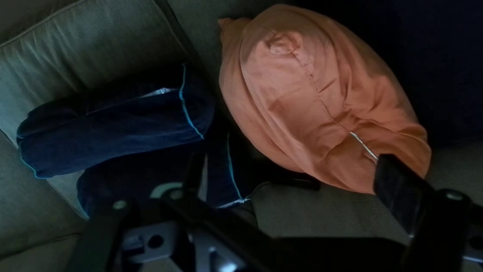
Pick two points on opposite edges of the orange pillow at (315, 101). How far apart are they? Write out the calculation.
True size ≈ 24.9 cm
Edges: (249, 139), (384, 62)
Size in the image = √((384 − 249)² + (139 − 62)²) = 155 px
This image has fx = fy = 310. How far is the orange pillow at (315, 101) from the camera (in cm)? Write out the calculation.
Depth = focal length × true size ÷ size in the image = 310 × 24.9 ÷ 155 = 49.8 cm
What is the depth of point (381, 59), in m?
0.467
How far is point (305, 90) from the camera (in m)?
0.446
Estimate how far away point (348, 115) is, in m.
0.519
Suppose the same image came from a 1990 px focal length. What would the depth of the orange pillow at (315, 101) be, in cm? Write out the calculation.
Depth = focal length × true size ÷ size in the image = 1990 × 24.9 ÷ 155 = 319.7 cm
